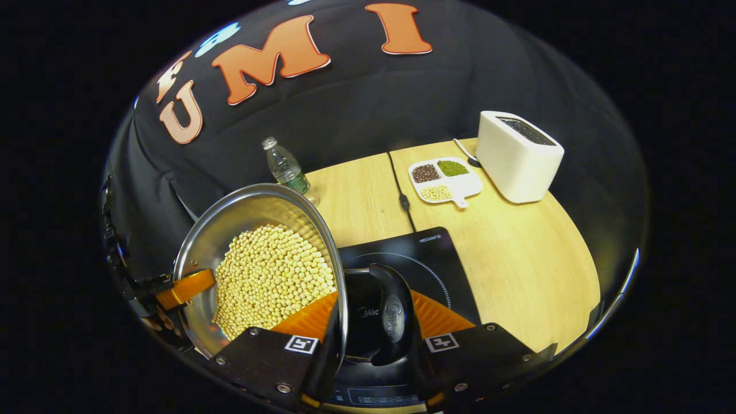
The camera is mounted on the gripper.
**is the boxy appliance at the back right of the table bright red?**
No, it's white.

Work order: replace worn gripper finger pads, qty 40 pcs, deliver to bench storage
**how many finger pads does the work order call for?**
The work order calls for 40 pcs.

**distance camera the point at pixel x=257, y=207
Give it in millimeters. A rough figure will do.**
186 millimeters.

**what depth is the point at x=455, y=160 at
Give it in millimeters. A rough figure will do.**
418 millimeters.

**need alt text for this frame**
Fisheye wrist view of a metal bowl of beans and a black cooktop on a wooden table.

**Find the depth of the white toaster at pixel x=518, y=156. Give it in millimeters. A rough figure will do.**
222 millimeters.

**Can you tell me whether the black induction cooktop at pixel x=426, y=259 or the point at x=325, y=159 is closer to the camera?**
The black induction cooktop at pixel x=426, y=259.

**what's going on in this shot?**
A gripper with orange fingers is at a wooden table beside a metal bowl of pale beans, with a black cooktop, a divided white dish, a bottle and a white appliance around it.

